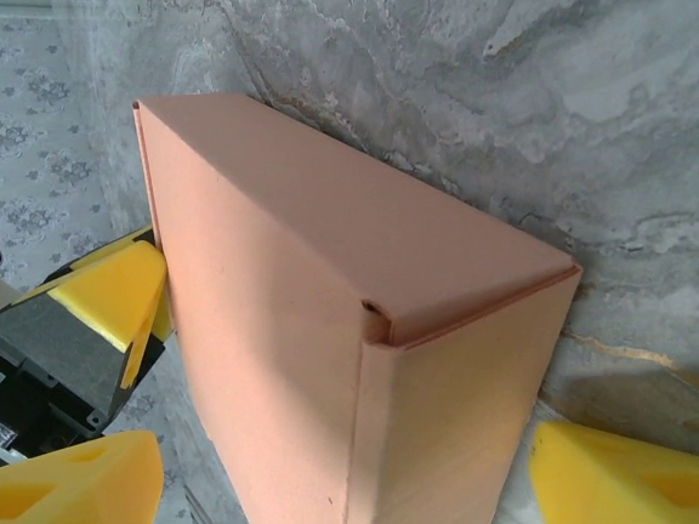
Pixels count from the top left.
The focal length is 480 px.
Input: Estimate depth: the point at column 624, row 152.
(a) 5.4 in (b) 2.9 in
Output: (b)
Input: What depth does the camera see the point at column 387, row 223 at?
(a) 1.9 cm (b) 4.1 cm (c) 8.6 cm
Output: (c)
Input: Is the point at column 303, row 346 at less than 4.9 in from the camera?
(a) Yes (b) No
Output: (a)
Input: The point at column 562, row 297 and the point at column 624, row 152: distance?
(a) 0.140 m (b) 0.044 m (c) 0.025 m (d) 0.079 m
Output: (c)
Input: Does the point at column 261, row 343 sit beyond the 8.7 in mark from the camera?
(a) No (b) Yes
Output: (a)
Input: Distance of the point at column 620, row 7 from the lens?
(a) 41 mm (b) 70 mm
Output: (b)
